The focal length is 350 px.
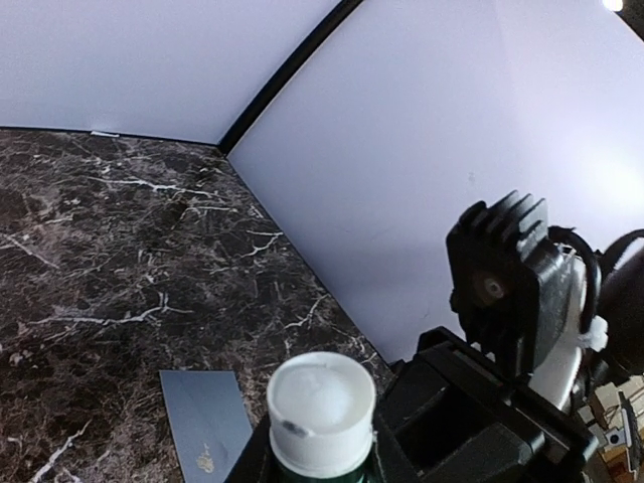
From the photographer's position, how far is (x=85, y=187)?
0.448 metres

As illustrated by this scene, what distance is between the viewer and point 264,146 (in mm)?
888

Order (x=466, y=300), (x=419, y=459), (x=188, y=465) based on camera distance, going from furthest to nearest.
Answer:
(x=188, y=465) > (x=419, y=459) > (x=466, y=300)

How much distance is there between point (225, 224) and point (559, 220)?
26.78 inches

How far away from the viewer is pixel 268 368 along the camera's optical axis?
48.7 centimetres

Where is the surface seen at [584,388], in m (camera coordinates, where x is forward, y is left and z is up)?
(0.136, -0.147, -0.080)

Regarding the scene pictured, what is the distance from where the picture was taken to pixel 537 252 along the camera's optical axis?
7.4 centimetres

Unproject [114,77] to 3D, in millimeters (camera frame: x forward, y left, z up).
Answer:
(506, 361, 299)

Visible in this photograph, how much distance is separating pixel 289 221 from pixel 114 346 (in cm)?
59.1

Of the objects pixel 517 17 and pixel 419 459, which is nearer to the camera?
pixel 419 459

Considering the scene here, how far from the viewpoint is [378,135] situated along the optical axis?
0.745 metres

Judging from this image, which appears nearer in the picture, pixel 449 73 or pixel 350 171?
pixel 449 73

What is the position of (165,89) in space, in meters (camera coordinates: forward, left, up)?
(0.619, 0.304, 0.316)

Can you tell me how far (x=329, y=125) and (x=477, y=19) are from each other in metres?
0.438

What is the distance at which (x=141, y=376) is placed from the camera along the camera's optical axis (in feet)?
1.110

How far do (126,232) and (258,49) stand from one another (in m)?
0.513

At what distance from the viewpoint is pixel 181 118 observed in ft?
2.371

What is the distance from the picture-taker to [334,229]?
0.823 meters

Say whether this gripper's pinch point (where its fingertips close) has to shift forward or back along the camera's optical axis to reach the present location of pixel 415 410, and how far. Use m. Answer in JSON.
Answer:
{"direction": "forward", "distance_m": 0.029}

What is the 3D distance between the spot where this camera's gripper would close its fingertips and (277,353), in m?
0.450

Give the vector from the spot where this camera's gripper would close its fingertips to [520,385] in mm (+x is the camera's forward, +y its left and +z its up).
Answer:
(29, -87, -7)

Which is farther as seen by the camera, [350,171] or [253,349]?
[350,171]

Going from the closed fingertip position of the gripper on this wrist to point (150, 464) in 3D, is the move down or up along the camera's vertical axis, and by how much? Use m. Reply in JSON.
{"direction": "down", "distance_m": 0.171}

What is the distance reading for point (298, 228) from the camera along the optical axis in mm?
869

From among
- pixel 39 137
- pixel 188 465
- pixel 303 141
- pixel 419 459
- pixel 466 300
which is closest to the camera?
pixel 466 300

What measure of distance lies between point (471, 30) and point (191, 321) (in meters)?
0.791

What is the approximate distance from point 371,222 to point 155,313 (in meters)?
0.518
